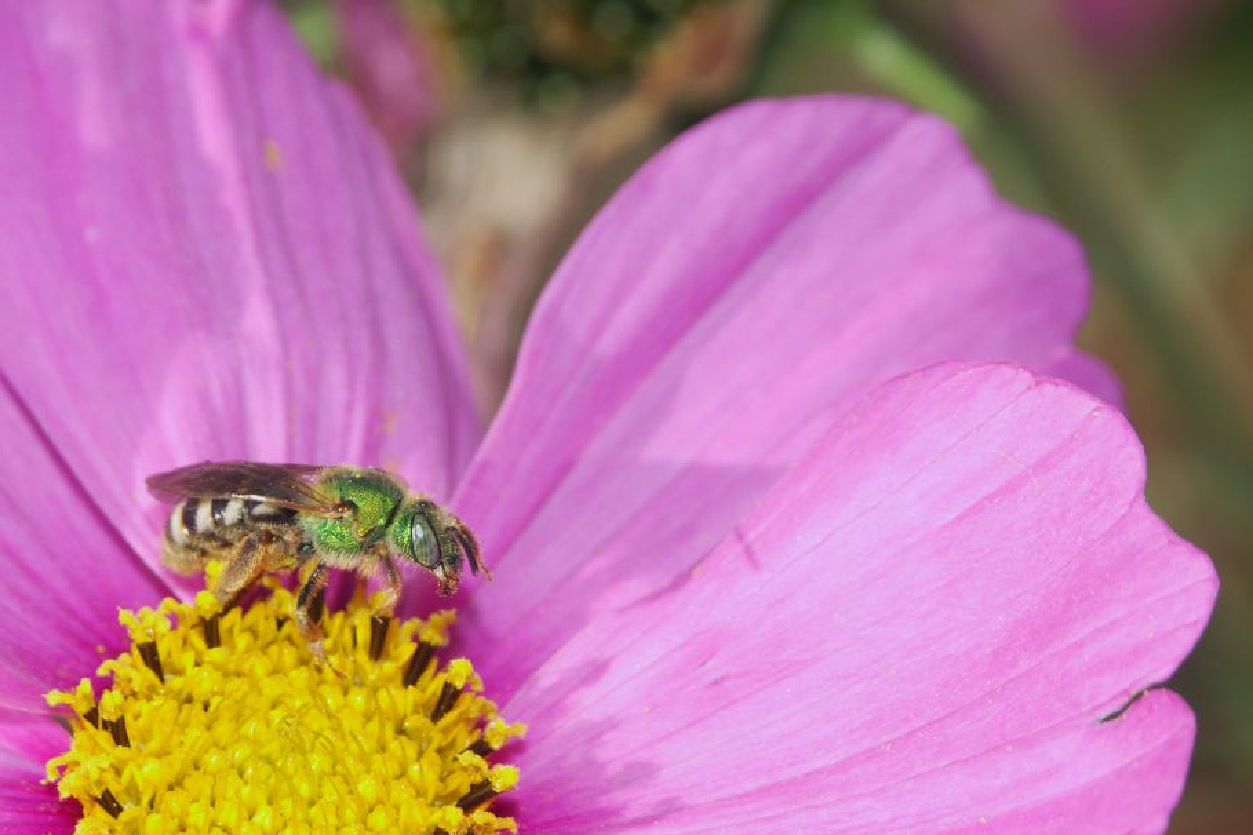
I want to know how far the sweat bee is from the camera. 0.092m.
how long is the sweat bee 0.011m.
